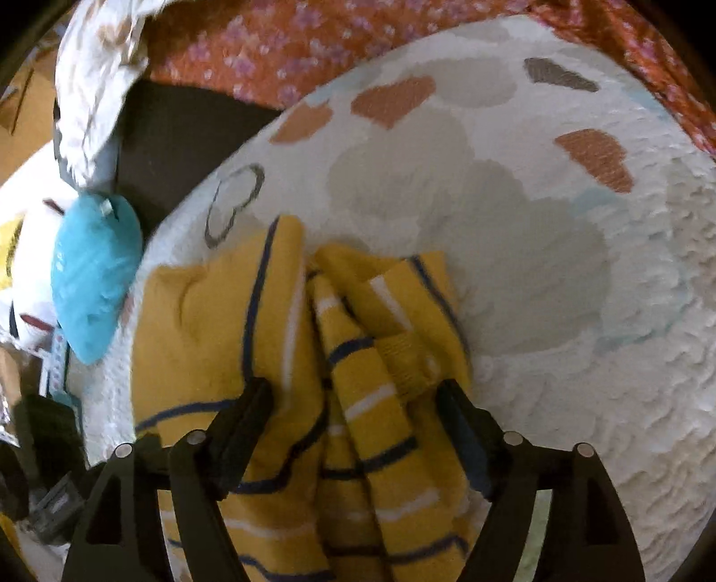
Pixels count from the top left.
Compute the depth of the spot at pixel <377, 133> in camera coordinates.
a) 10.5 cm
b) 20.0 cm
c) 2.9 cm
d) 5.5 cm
b
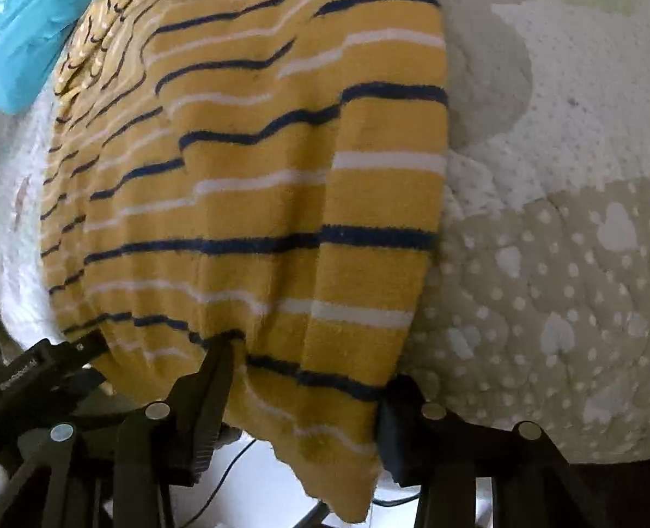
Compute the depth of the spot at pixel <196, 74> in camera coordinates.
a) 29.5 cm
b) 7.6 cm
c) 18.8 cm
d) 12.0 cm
d
